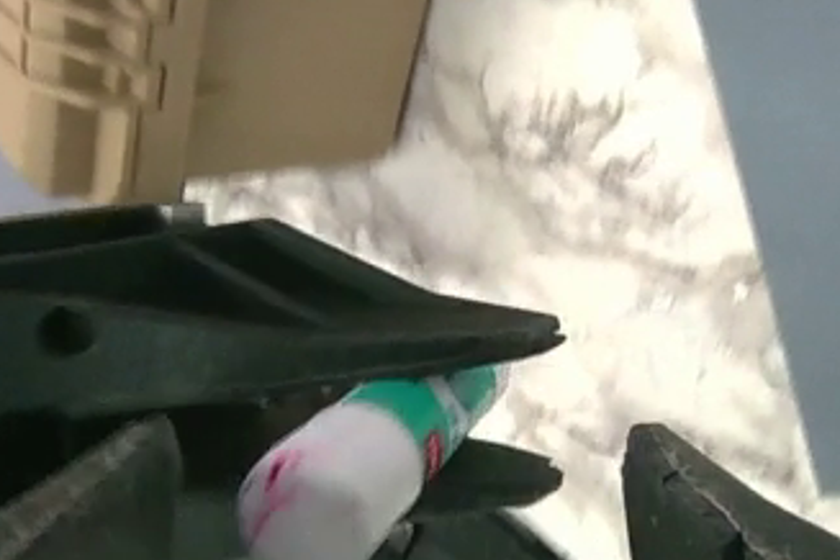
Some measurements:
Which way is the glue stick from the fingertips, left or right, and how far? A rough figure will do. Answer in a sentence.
It's 0.01 meters to the left.
